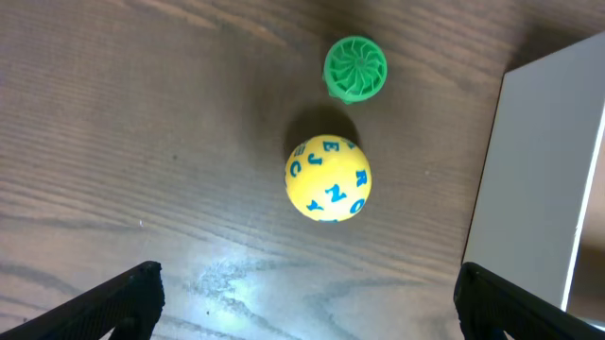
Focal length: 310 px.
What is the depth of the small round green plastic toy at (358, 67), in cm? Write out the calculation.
True span ≈ 5.3 cm
Edge pixels: (323, 76), (386, 61)
Span in the image = √((386 - 323)² + (76 - 61)²) = 65 px
Distance from the camera = focal length · true span / span in the image = 310 · 5.3 / 65 = 25.3 cm
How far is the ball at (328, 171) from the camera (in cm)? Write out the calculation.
True span ≈ 6.1 cm
Edge pixels: (328, 135), (328, 221)
Span in the image = 221 - 135 = 86 px
Distance from the camera = focal length · true span / span in the image = 310 · 6.1 / 86 = 22.0 cm
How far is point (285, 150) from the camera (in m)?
0.267
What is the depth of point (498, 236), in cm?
24.1
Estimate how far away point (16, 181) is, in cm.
24.8
